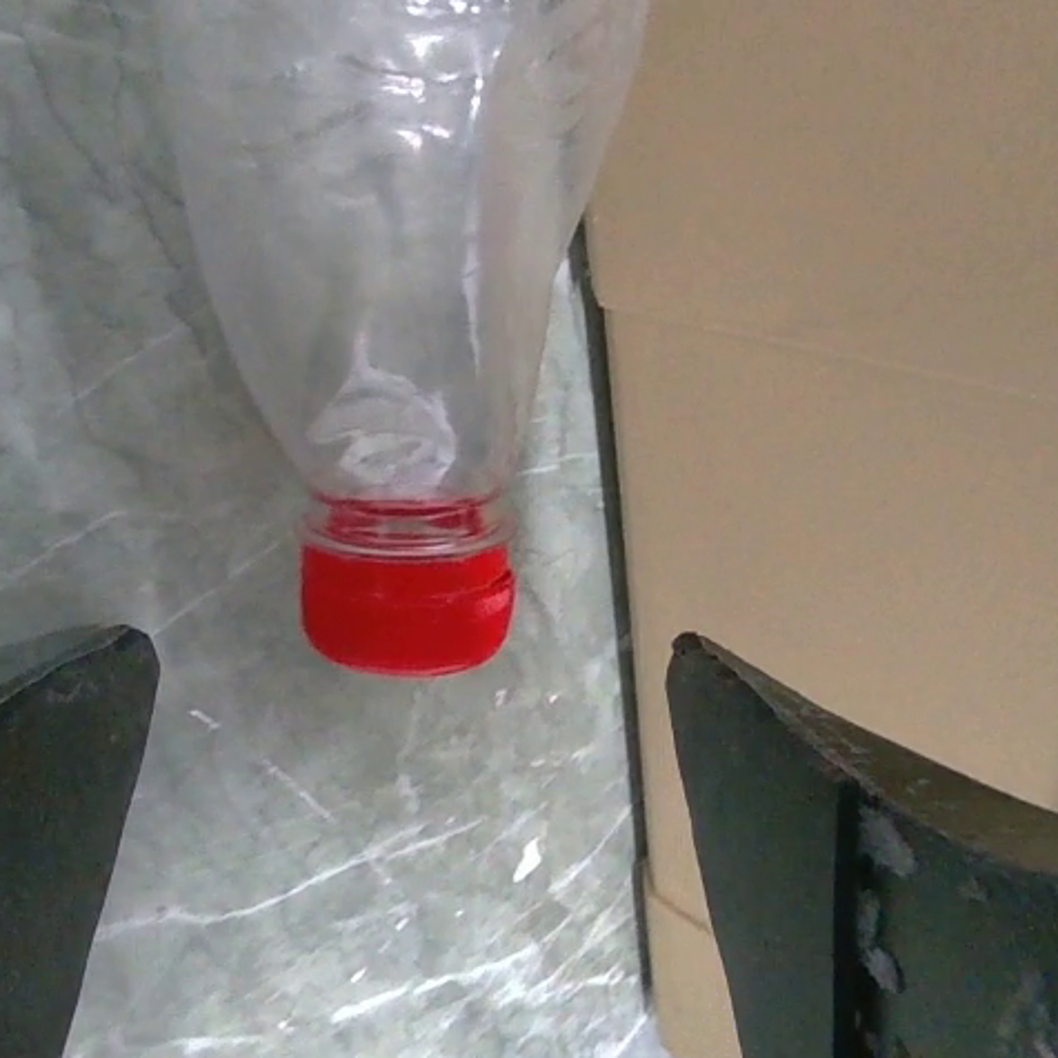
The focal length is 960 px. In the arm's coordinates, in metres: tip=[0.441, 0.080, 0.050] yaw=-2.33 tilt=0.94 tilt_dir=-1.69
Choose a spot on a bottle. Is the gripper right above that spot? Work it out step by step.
Bottle: at (387, 121)
Where the gripper would land: (407, 650)
Error right in the image: about -0.007 m
Error up in the image: about 0.075 m
Image right, in the arm's axes = (cos(yaw), sin(yaw)) = (cos(-2.33), sin(-2.33)) = (-0.688, -0.725)
Image up, in the arm's axes = (-sin(yaw), cos(yaw)) = (0.725, -0.688)
Move = error right * image right + error up * image up = -0.007 * (-0.688, -0.725) + 0.075 * (0.725, -0.688) = (0.059, -0.047) m
Target = tip + move = (0.441, 0.080) + (0.059, -0.047) = (0.500, 0.033) m
Length of the move = sqrt(0.059^2 + (-0.047)^2) = 0.075 m
Lined up (within 0.02 m)? 0.075 >= 0.02, so no
